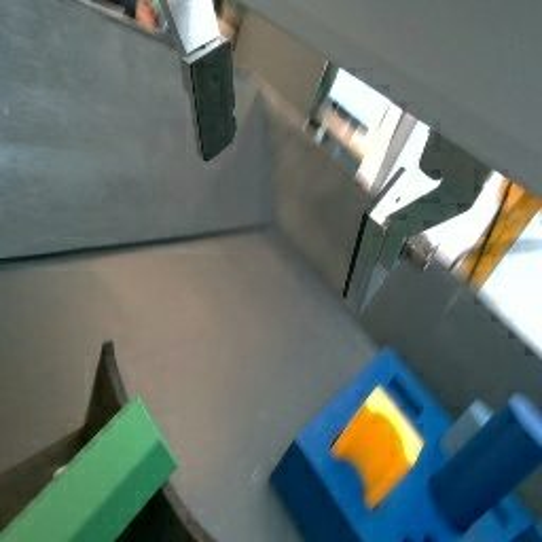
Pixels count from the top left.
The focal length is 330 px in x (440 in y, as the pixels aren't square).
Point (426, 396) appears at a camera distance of 42.4 centimetres.
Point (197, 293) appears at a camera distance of 41.1 centimetres.
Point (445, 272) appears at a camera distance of 49.3 centimetres.
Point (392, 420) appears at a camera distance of 26.7 centimetres.
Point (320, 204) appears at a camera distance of 58.3 centimetres.
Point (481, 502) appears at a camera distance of 28.3 centimetres.
